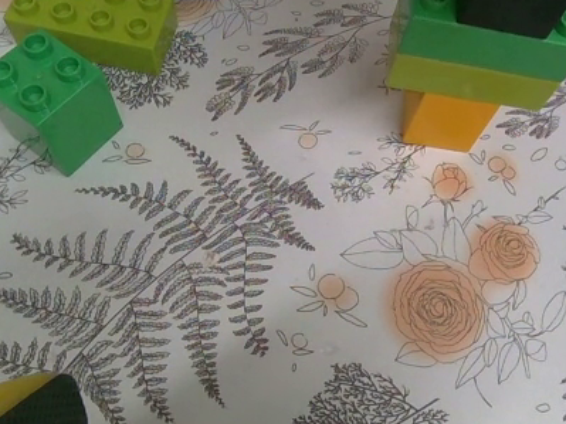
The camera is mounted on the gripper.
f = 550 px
Prompt: Which direction, left or right, would the orange brick at (448, 119) travel in this view if relocated to the gripper's other side?
Response: left

Prompt: An arrow in the image starts at the orange brick at (448, 119) and ends at the green square brick at (48, 98). Ignoring vertical movement, which way does it point, right or left?
Response: left

Prompt: Using screen coordinates where y increases downward, is the dy needed to move a cursor from the green block at (484, 53) to the orange brick at (448, 119) negative or positive?
Response: positive

Prompt: Ignoring the half of the frame that the green square brick at (48, 98) is in, which half remains to look at, right or left?
Response: right

Prompt: In the horizontal range covered by the long lime brick at (90, 17) and the green block at (484, 53), is the long lime brick at (90, 17) at the left or right end?
Response: left

Prompt: In a mirrored copy of this image, which would be further right, the long lime brick at (90, 17) or the green block at (484, 53)?
Response: the long lime brick

